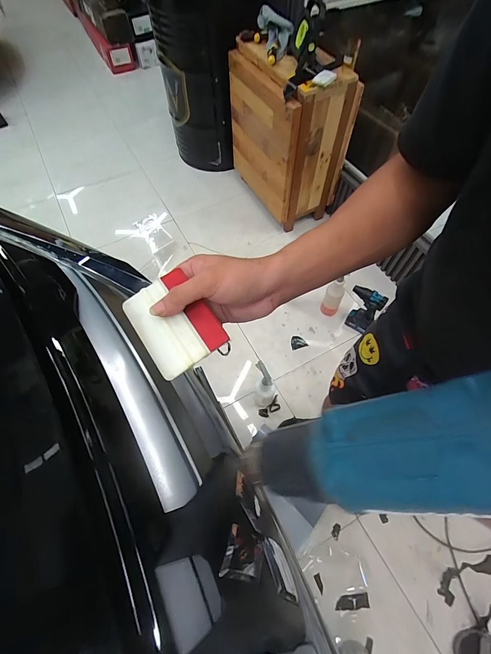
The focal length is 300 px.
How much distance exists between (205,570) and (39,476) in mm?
920

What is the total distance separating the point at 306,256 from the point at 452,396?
0.638 feet

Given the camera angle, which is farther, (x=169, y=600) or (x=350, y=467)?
(x=169, y=600)

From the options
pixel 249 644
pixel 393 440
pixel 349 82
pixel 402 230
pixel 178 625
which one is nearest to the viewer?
pixel 393 440

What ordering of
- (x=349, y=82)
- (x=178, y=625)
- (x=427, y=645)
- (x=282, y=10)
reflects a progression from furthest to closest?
(x=282, y=10)
(x=349, y=82)
(x=427, y=645)
(x=178, y=625)

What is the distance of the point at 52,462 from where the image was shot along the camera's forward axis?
952 mm

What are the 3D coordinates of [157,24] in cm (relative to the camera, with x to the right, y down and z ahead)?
(-45.8, -158.0, 158.4)

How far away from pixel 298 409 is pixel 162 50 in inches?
76.39

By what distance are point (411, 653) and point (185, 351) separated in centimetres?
135.5

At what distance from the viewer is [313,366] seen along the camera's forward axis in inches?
55.08

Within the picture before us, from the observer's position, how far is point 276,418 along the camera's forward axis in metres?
1.303

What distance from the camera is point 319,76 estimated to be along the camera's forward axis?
118.1cm

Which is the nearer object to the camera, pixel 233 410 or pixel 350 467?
pixel 350 467

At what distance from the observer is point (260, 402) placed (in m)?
1.358

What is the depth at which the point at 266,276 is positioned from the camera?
29.9 centimetres

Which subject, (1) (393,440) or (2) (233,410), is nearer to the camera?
(1) (393,440)

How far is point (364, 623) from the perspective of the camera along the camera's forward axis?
1001mm

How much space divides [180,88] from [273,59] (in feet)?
2.253

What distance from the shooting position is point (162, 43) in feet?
5.364

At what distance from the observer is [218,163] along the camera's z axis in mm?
2058

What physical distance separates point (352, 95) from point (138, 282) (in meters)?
1.328

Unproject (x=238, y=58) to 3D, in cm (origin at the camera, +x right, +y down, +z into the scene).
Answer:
(-3.1, -124.3, 140.2)

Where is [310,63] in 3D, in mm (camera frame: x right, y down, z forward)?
(257, -1040, 1195)
